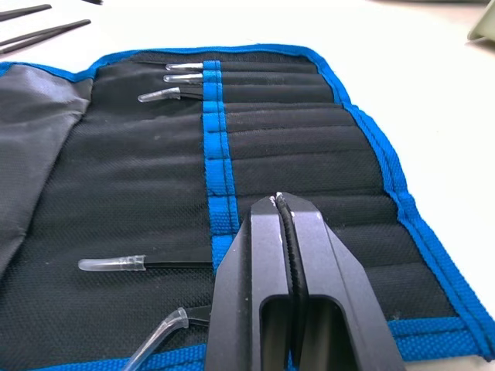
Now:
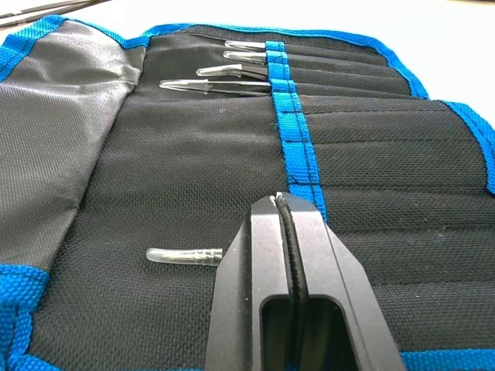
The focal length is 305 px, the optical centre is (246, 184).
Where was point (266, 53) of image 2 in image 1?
[202, 74]
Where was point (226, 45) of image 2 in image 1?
[167, 69]
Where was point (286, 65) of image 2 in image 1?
[220, 83]
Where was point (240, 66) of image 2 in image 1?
[178, 89]
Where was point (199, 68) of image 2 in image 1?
[141, 94]
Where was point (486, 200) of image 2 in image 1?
[381, 199]
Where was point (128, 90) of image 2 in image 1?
[74, 120]
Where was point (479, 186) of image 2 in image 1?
[377, 187]
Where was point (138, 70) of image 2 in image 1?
[86, 100]
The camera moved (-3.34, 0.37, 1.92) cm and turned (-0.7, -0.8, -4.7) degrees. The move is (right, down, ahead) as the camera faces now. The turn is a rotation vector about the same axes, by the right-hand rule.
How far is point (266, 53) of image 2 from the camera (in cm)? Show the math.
Same point in image 1: (202, 74)
Lens distortion: small
Corrected for the turn = (202, 74) rotated by (0.7, 0.8, 4.7) degrees = (215, 67)
Parallax in x = 215 − 266 = -51 px
Pixels from centre = 215 − 246 = -31 px
Depth = (focal length × move right − pixels from centre × move ahead) ÷ parallax = (305 × (-3.34) − (-31) × 1.92) ÷ (-51) = (-1018.7 − (-59.52)) ÷ (-51) = -959.18 ÷ (-51) = 18.8 cm
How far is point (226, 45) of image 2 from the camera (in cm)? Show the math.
Same point in image 1: (167, 69)
Lens distortion: small
Corrected for the turn = (167, 69) rotated by (0.7, 0.8, 4.7) degrees = (181, 59)
Parallax in x = 181 − 226 = -45 px
Pixels from centre = 181 − 246 = -65 px
Depth = (focal length × move right − pixels from centre × move ahead) ÷ parallax = (305 × (-3.34) − (-65) × 1.92) ÷ (-45) = (-1018.7 − (-124.8)) ÷ (-45) = -893.9 ÷ (-45) = 19.9 cm
